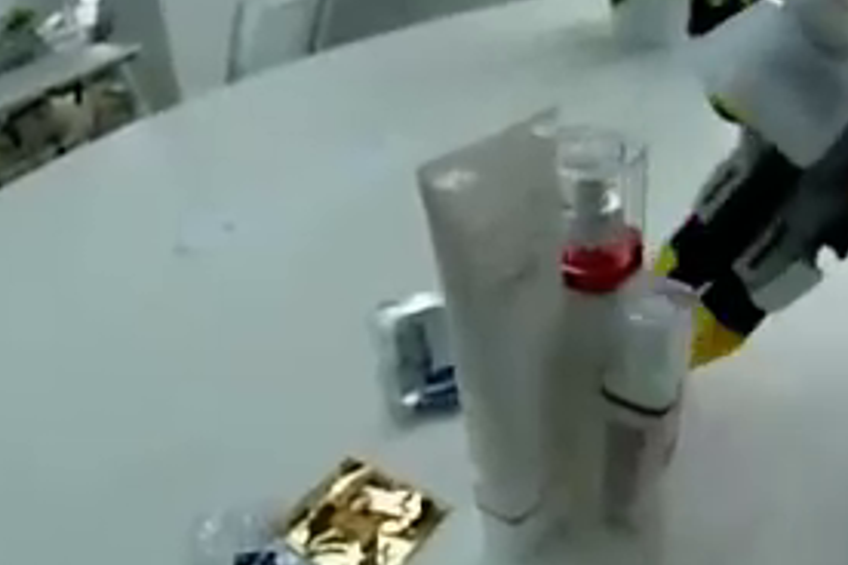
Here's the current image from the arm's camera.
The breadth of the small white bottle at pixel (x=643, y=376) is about 2.9 cm.
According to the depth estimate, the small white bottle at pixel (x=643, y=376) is 22.6 cm from the camera.
